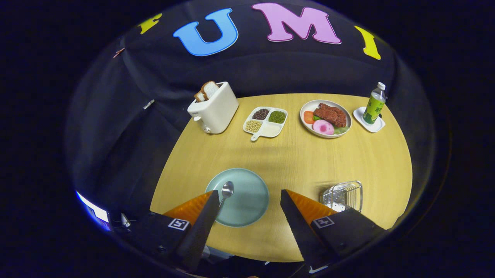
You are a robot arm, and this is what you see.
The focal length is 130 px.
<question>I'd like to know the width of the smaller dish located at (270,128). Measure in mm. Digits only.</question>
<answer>166</answer>
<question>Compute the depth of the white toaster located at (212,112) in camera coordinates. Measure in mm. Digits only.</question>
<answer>454</answer>
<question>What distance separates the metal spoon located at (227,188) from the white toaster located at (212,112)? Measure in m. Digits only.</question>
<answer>0.318</answer>
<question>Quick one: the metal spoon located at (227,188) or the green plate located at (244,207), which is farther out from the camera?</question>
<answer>metal spoon</answer>
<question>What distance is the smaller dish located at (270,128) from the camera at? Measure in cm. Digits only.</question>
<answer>46.9</answer>
